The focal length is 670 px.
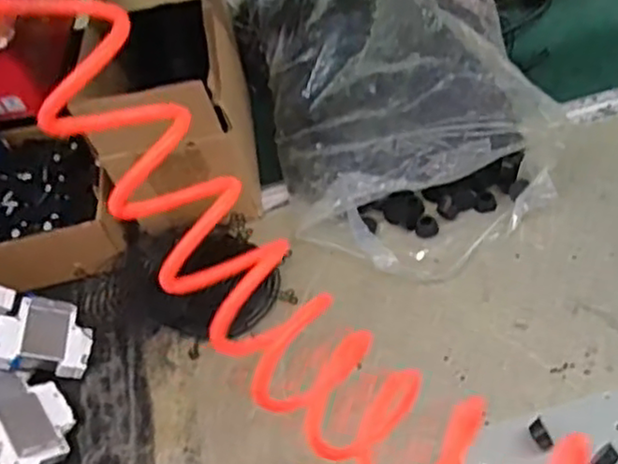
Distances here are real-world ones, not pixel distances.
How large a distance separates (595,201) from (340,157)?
27.6 cm

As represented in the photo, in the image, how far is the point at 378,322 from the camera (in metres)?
0.642

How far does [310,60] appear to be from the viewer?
2.597 ft

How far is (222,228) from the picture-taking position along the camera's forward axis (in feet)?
2.392

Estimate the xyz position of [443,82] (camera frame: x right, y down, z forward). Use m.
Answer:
(0.133, -0.146, 0.660)

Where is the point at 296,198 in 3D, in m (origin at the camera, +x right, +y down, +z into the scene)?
(-0.011, -0.036, 0.759)

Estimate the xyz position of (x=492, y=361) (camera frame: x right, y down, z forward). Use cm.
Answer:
(16.7, 11.8, 59.3)

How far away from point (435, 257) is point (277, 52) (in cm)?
32.0

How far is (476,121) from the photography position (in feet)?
2.093

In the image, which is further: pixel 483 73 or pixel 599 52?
pixel 599 52

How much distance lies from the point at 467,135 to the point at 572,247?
16.0cm

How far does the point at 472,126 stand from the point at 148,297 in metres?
0.361

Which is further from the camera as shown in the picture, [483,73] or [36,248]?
[36,248]

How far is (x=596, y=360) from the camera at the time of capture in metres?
0.571

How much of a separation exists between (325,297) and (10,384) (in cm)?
33.4

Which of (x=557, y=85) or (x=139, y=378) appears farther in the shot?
(x=557, y=85)

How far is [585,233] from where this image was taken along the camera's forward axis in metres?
0.664

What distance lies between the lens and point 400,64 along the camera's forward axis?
719 millimetres

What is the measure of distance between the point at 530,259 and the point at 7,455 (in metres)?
0.494

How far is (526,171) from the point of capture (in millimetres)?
682

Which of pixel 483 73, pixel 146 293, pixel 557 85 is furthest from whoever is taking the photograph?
pixel 557 85

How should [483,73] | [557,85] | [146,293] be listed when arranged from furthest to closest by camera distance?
[557,85] > [146,293] > [483,73]

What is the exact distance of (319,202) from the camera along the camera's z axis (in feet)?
2.326
